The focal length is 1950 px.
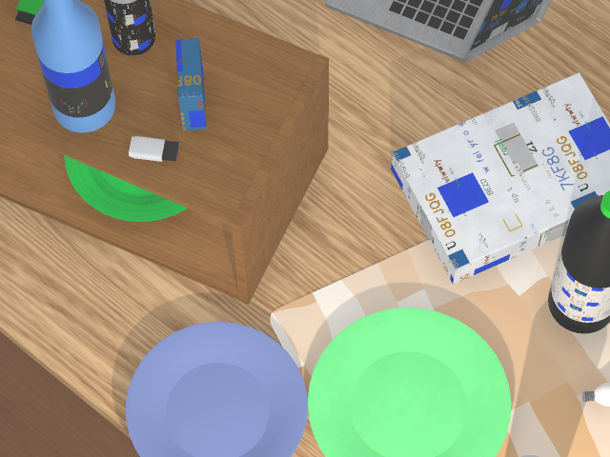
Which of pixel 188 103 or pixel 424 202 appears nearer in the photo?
pixel 188 103

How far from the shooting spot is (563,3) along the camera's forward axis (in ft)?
8.793

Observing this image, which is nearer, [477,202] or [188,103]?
[188,103]

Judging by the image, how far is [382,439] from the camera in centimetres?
242.6

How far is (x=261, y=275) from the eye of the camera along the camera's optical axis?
2.512 metres

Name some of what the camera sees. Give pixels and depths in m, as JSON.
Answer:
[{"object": "plate", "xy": [409, 389], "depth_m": 2.451}]

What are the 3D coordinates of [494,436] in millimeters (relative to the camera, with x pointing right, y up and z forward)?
(234, -258, 2413)

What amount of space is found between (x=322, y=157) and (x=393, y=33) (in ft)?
0.699

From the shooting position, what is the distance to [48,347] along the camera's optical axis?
248.4cm

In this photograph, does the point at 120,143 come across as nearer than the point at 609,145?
Yes

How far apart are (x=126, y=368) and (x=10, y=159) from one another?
13.10 inches

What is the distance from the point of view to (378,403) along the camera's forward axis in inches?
96.25

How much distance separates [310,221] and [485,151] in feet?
0.807

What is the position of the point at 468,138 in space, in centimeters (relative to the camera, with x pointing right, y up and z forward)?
(21.3, 11.7, 253.8)

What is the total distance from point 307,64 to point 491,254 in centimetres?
34.9

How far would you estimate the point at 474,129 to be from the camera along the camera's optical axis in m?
2.542

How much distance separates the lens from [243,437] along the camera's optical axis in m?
2.430

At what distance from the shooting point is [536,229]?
2.484m
